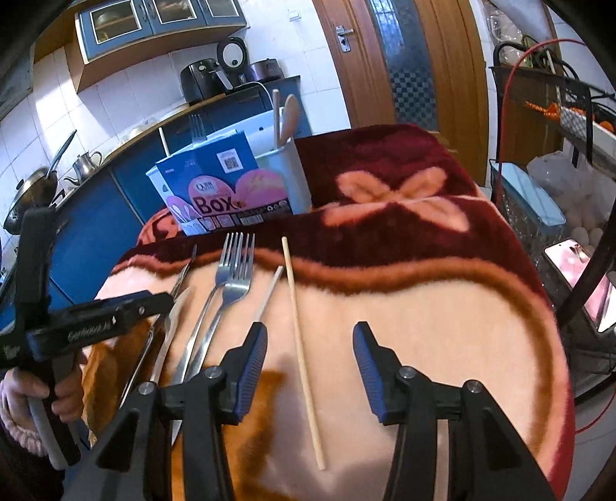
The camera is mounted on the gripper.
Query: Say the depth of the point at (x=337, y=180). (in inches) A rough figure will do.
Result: 11 inches.
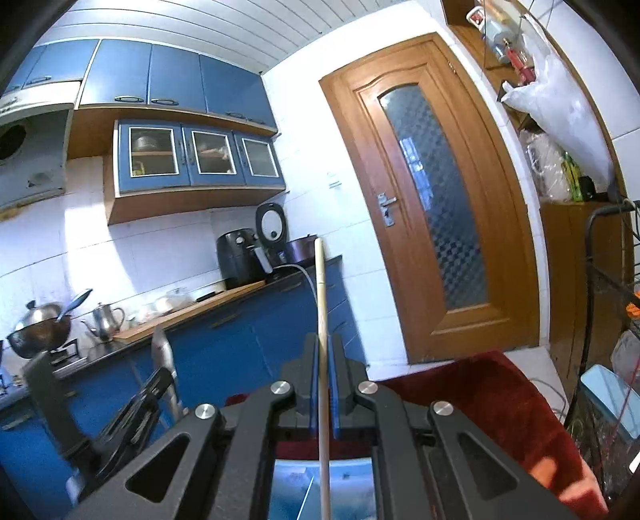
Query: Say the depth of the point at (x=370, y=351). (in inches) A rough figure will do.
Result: 62 inches.
